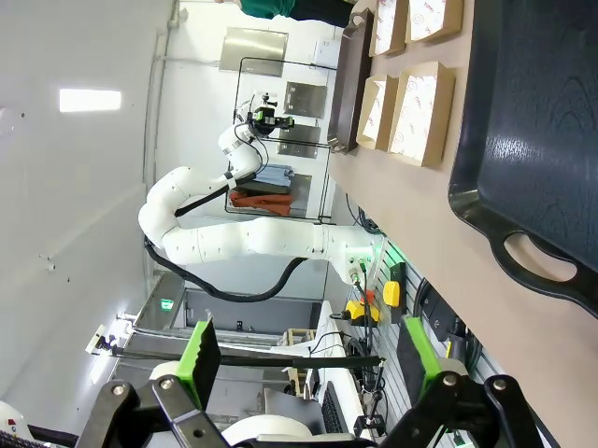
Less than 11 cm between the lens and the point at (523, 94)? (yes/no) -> no
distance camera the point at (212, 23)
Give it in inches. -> It's about 159.9 in away.
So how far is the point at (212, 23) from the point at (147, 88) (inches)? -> Best guess: 53.2 in.
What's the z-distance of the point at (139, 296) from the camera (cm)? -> It's roughly 427.0 cm from the lens.
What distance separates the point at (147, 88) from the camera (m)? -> Depth: 3.771 m.
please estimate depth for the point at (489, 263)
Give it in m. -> Roughly 0.309 m from the viewpoint.
